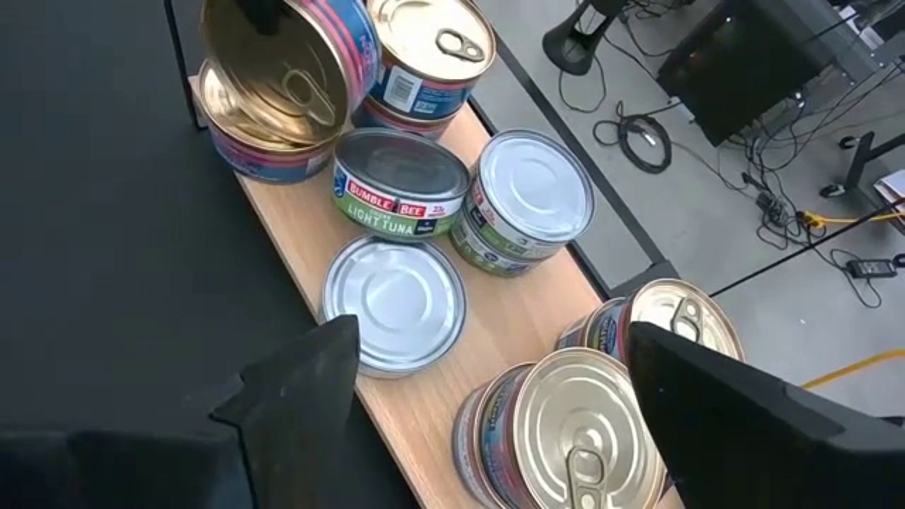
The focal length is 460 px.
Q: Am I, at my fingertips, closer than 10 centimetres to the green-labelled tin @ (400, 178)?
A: no
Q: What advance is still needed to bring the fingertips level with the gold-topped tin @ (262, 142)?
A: 17.3 centimetres
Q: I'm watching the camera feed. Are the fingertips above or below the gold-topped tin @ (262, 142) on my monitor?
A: below
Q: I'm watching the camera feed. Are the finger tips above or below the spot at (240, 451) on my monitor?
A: above
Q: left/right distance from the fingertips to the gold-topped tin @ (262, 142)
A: left: 12.4 centimetres
